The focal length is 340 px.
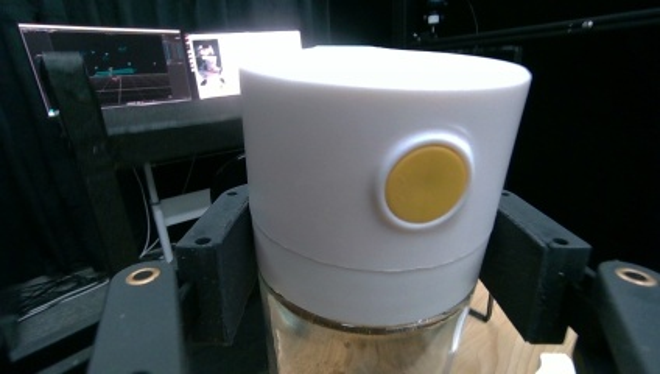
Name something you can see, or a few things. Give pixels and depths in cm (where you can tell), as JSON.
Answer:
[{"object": "yellow round button", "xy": [427, 184]}, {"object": "tall white cap", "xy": [374, 167], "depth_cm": 5.0}]

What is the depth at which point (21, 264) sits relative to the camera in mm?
1533

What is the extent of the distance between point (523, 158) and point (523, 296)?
1.298m

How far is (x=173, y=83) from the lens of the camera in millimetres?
1559

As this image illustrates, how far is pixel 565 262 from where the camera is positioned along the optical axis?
6.4 centimetres

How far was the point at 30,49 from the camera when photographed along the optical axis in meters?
1.219

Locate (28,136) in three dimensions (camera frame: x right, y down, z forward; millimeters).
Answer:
(-1300, -220, 1447)

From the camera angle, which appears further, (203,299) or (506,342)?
(506,342)

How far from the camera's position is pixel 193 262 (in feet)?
0.218

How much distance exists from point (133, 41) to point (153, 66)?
11.8 centimetres

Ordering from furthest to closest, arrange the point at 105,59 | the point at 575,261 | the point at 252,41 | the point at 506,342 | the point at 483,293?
the point at 252,41 > the point at 105,59 > the point at 483,293 > the point at 506,342 > the point at 575,261

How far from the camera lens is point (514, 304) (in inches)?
2.91

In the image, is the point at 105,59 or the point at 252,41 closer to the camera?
the point at 105,59

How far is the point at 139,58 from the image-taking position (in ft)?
4.755

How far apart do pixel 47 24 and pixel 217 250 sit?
167.6 cm

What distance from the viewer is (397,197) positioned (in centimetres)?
5.2

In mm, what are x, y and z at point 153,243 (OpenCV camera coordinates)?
(-828, 264, 1576)

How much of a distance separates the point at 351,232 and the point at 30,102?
1.905m
